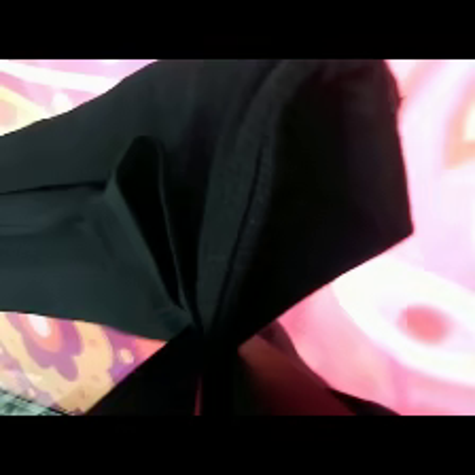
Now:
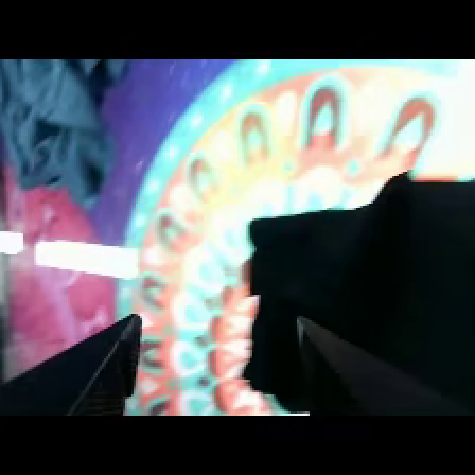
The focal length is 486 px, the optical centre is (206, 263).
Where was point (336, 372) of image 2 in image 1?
on the gripper
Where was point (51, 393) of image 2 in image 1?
on the gripper
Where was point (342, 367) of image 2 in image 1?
on the gripper
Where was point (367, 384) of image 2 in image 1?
on the gripper
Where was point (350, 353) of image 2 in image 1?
on the gripper
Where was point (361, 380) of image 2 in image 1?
on the gripper
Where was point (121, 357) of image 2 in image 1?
on the gripper
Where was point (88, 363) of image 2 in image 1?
on the gripper
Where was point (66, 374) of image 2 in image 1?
on the gripper
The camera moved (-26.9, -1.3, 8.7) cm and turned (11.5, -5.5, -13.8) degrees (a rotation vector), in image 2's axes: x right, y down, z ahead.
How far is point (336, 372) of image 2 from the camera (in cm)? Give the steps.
Same point in image 1: it moves with the camera, so can't triangulate
Depth by eye ≈ 12.7 cm
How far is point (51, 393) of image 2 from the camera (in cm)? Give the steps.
Same point in image 1: it moves with the camera, so can't triangulate
Depth by eye ≈ 10.7 cm
